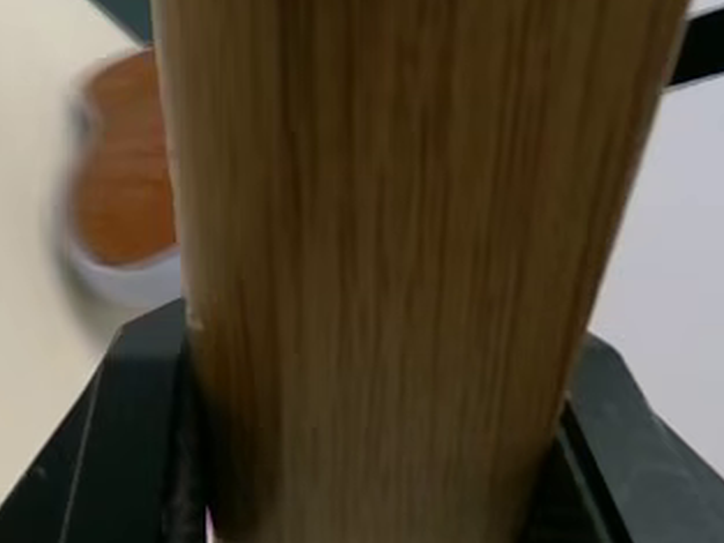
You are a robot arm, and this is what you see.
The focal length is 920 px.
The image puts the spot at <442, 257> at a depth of 6.0 cm.
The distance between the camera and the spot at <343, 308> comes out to 6.2 cm.
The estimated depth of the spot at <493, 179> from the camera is 5.8 cm.
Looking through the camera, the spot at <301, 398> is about 6.7 cm away.
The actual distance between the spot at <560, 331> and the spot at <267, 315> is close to 2.0 cm.
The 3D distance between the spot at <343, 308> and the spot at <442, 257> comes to 0.8 cm.
